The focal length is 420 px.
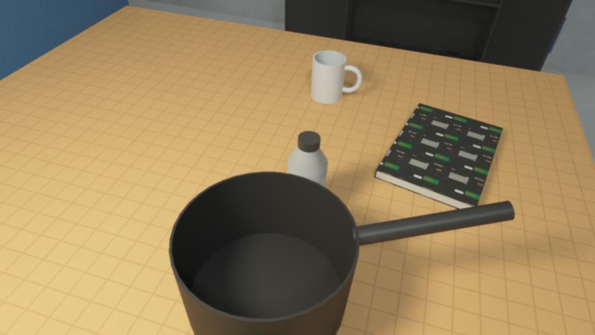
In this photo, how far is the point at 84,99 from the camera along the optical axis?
84.1cm

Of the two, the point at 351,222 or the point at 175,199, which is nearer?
the point at 351,222

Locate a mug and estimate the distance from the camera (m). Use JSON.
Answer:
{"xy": [331, 76], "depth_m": 0.816}

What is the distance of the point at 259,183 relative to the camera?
20.98 inches

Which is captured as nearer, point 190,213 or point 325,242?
point 190,213

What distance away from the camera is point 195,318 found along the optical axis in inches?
16.73

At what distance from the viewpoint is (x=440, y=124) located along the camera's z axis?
2.572 ft

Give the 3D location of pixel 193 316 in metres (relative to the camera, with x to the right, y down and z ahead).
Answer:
(-0.104, 0.149, 0.425)

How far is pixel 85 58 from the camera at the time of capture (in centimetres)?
96.8

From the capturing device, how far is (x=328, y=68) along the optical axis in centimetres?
80.4

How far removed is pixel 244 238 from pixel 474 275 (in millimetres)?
311

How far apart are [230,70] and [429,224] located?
636mm

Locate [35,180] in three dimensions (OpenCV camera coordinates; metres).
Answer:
(-0.411, 0.020, 0.664)

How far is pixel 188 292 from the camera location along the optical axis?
1.297ft

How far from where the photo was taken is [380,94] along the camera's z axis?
2.922 feet

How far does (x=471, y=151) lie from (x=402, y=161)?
0.419ft

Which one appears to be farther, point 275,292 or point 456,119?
point 456,119

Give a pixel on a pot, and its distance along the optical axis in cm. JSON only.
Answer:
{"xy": [283, 253], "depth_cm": 56.8}

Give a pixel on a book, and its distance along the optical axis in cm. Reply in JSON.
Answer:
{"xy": [441, 157], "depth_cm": 71.2}

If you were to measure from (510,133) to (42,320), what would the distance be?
79.8 cm
